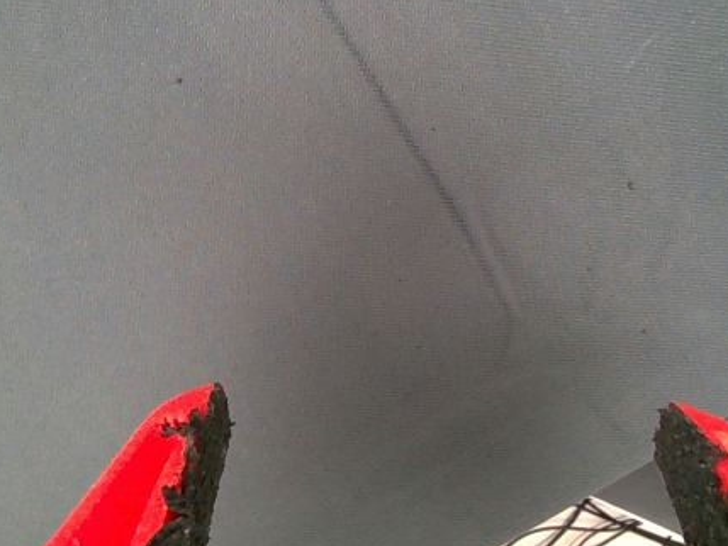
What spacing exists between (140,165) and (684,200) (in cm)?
15.6

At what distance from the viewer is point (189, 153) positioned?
0.593 feet

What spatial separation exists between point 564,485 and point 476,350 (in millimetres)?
57

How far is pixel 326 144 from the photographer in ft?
0.597

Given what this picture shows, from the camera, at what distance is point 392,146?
0.600 ft

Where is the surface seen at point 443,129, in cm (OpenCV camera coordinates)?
(2.2, -4.0, 18.2)

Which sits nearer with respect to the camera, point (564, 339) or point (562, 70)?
point (562, 70)

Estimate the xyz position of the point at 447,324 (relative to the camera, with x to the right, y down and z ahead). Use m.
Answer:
(0.025, 0.015, 0.197)

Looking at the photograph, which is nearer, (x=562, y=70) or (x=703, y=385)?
(x=562, y=70)

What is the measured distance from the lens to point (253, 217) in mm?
186

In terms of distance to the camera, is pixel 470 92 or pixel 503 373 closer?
pixel 470 92

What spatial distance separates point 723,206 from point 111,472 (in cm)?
18.4

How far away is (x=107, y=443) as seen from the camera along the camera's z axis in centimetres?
20.2

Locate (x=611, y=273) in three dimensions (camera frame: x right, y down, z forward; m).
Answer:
(0.074, 0.000, 0.196)

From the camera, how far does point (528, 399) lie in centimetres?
20.5

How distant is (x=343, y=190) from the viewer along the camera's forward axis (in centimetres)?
18.6

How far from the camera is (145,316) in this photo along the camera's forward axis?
7.58 inches

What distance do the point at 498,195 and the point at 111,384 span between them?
0.414 ft

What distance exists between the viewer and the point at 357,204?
18.7 centimetres

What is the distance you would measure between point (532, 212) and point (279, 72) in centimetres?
8.1

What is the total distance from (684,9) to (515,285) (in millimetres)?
90
